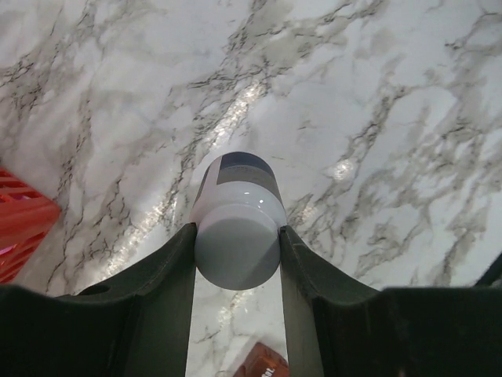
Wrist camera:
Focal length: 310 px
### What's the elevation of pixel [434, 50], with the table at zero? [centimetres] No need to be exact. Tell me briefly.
It's 0 centimeters up.

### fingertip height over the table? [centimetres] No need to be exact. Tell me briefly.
I'd estimate 15 centimeters.

